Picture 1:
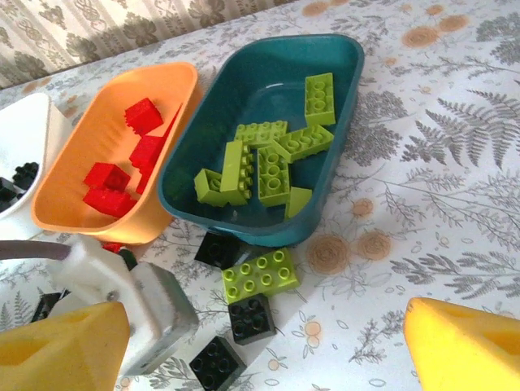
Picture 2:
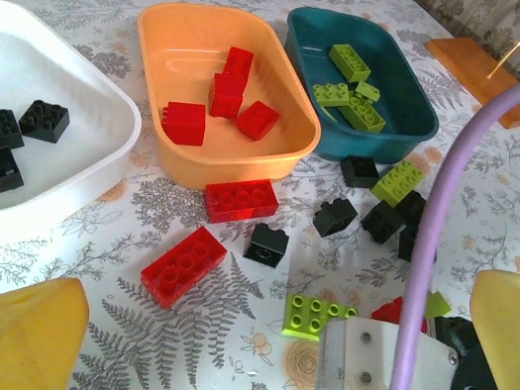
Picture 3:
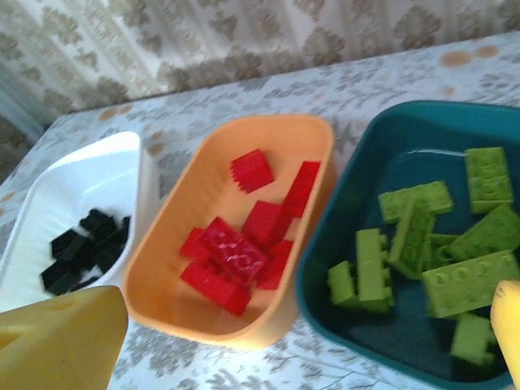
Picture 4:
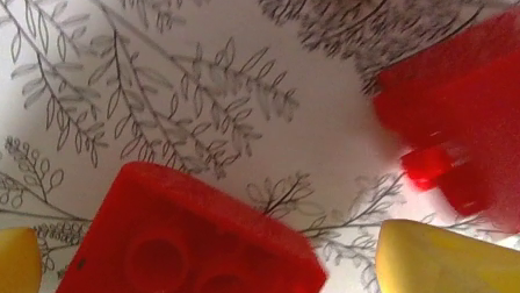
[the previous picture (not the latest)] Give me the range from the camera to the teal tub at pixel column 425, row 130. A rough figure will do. Approximately 15 inches.
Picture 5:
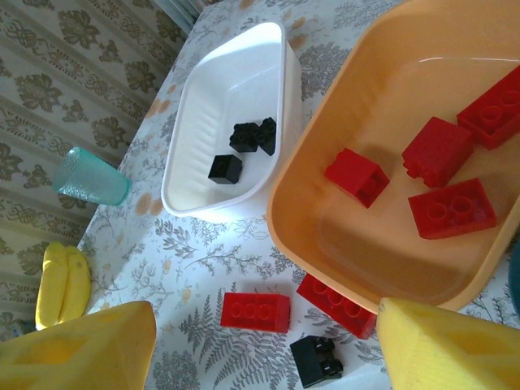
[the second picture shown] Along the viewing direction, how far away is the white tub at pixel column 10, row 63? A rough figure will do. 16 inches or so.
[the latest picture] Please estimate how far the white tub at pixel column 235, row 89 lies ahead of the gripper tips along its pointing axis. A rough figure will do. Around 17 inches to go.
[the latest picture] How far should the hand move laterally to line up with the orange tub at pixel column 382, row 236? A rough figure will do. 4 inches right, roughly.
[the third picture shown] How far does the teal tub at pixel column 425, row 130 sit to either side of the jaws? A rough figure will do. My estimate is 5 inches right.
